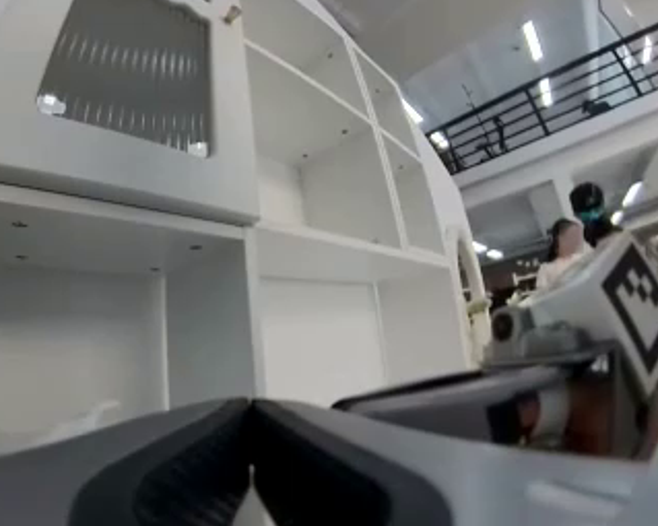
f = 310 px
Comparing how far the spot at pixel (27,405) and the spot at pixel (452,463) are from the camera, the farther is the spot at pixel (27,405).
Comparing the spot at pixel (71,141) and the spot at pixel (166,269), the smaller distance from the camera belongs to the spot at pixel (71,141).
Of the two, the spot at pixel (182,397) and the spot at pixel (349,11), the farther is the spot at pixel (349,11).
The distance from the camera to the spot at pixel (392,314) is ninety-eight centimetres.
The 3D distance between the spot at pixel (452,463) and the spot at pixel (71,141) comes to twenty-nine centimetres.
